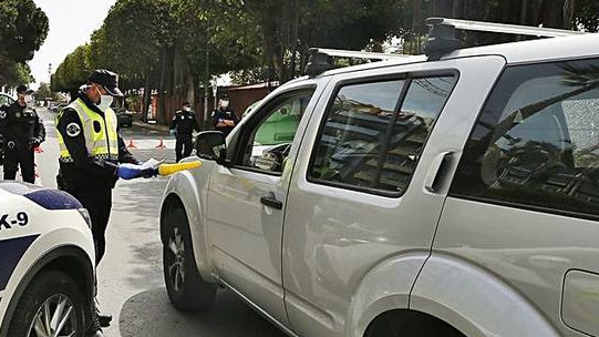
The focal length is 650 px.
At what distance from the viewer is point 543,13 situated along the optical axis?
56.5 feet

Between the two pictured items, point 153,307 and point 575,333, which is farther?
point 153,307

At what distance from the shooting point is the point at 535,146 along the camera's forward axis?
7.38 ft

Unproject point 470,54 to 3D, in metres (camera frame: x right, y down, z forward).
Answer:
(0.62, -0.44, 2.63)

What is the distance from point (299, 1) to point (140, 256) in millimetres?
19146

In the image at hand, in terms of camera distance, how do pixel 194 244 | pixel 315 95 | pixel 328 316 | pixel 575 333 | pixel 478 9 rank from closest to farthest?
pixel 575 333
pixel 328 316
pixel 315 95
pixel 194 244
pixel 478 9

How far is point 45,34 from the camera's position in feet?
194

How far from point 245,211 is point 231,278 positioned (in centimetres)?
52

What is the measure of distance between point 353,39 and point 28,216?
2665cm

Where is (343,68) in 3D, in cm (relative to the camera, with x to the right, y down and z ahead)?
(23, -55, 366)

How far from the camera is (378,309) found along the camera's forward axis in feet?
8.23

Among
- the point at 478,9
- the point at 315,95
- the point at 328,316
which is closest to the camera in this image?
the point at 328,316

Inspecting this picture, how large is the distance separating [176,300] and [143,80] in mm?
51575

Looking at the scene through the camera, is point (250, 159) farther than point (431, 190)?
Yes

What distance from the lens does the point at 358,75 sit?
3.24 metres

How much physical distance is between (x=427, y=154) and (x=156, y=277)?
387cm

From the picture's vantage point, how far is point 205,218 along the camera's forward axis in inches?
171

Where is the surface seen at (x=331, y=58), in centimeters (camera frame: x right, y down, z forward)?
(18, -67, 402)

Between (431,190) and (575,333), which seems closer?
(575,333)

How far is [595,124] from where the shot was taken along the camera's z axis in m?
2.14

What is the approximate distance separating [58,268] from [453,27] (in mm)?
2166

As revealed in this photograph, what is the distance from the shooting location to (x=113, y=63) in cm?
5001

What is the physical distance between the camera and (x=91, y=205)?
4705 millimetres
